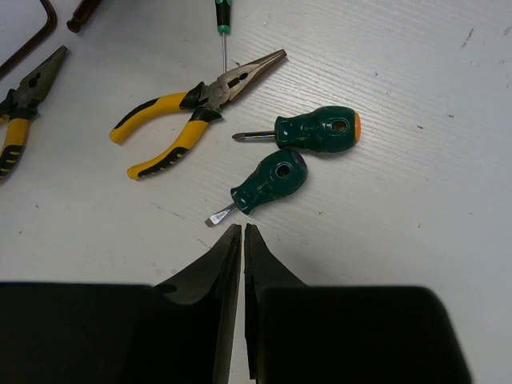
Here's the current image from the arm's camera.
Operator: With a tolerance of 4 centimeters, is the gripper pointed at the small green-and-black-handled screwdriver at pixel (331, 128)?
Robot: no
Operator: In the direction the gripper is pointing, how far off is the thin screwdriver at pixel (225, 23) in cm? Number only.
Robot: 18.3
Operator: How much space is there between your fingertips and the thin dark hex key at pixel (18, 56) in cm? Number only.
Robot: 30.8
Operator: In which direction and by how much should the end effector translate sideways to align with the thin screwdriver at pixel (225, 23) in cm? Number only. Use signs: + is right.
Robot: -2.0
